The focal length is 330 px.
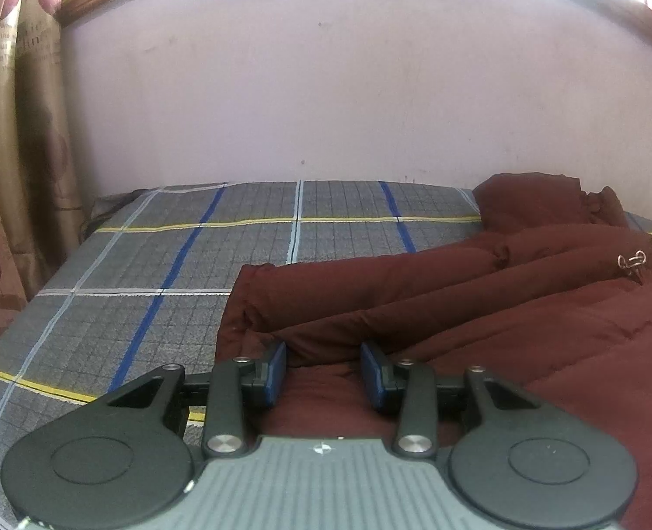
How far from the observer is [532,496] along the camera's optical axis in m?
0.038

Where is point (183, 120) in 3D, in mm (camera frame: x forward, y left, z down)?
(384, 194, -200)

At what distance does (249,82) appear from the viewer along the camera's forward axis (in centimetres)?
36.1

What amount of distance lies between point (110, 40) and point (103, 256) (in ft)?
1.082

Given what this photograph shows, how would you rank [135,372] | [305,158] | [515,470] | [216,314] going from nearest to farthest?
[515,470] < [135,372] < [216,314] < [305,158]

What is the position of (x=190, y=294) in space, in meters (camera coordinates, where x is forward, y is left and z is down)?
(0.229, 0.102, 0.022)

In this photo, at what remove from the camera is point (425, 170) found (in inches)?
16.38

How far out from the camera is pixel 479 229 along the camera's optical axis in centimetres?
30.6

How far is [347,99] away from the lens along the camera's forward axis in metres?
0.372

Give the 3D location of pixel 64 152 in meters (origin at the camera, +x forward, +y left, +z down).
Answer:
(0.350, 0.394, -0.174)

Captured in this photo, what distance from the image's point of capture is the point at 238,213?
1.145ft

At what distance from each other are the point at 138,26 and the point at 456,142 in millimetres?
479

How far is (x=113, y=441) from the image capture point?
51 mm

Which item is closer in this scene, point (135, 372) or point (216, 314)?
point (135, 372)

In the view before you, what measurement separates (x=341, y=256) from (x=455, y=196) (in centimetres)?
20.3

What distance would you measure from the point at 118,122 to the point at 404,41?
1.358 ft

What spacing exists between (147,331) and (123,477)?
6.89 inches

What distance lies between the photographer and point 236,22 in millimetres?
318

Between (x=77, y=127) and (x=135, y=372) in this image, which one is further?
(x=77, y=127)

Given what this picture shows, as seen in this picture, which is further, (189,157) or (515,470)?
(189,157)

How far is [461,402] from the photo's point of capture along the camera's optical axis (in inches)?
3.52

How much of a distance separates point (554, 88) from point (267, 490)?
1.777 ft

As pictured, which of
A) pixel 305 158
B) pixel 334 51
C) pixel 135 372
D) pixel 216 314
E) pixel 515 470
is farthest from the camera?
pixel 305 158
